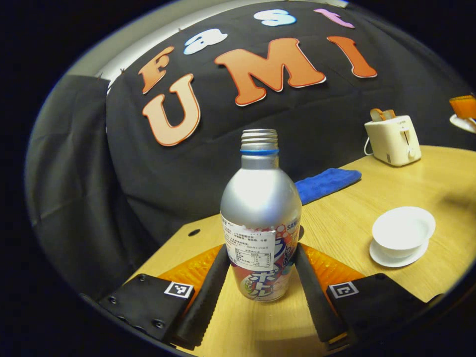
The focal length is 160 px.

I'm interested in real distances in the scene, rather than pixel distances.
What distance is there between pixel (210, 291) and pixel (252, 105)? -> 57.5 cm
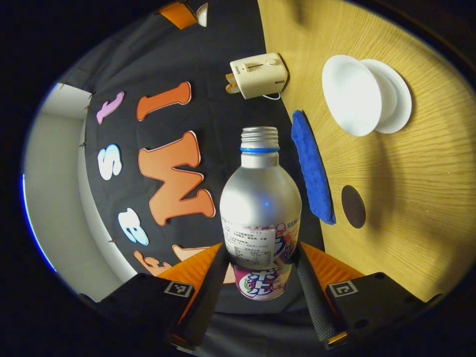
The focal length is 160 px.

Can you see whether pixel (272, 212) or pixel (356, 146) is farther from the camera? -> Pixel (356, 146)
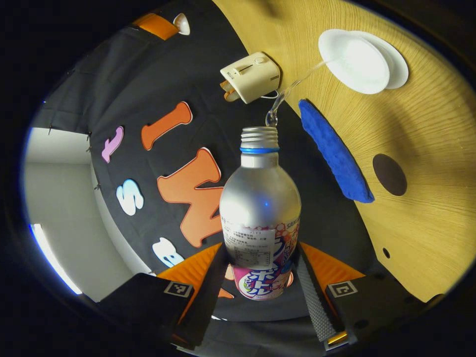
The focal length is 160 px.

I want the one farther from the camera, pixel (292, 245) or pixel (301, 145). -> Pixel (301, 145)
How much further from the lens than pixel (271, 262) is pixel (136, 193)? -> 64.6 cm
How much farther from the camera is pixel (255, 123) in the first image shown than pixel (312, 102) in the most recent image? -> 18.9 cm
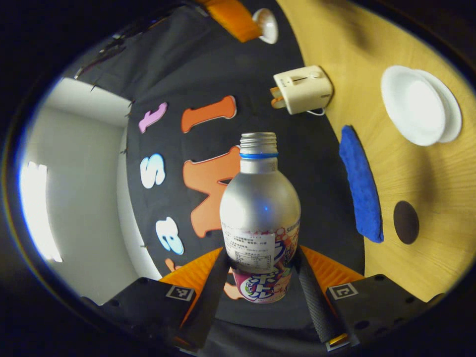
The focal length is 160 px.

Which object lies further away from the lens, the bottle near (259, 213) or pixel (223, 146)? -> Pixel (223, 146)
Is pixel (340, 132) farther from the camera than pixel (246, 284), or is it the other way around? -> Pixel (340, 132)
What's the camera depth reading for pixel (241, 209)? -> 10.0 cm
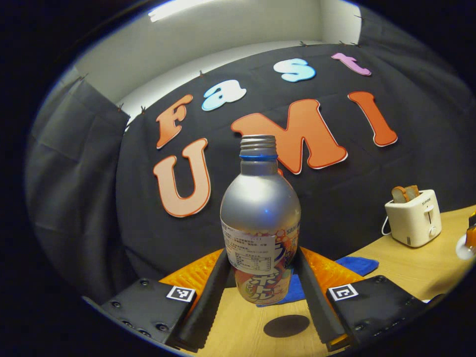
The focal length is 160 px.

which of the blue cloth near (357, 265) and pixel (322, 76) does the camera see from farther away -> Pixel (322, 76)
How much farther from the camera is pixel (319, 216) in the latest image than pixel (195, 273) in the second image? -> 36.1 cm
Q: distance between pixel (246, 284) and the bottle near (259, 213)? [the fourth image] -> 8.9 cm
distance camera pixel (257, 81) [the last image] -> 68.9 cm
